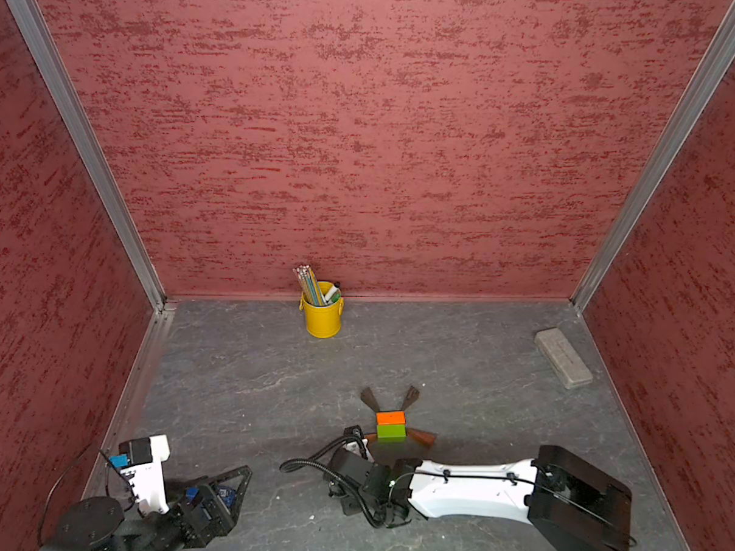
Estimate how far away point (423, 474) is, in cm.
60.7
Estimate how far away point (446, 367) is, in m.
1.097
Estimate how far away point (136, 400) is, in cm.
106.0
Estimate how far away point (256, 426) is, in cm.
98.9
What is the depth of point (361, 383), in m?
1.060
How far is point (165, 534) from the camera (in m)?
0.497
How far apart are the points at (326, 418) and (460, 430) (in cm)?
30.4
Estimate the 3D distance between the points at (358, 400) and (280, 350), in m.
0.248
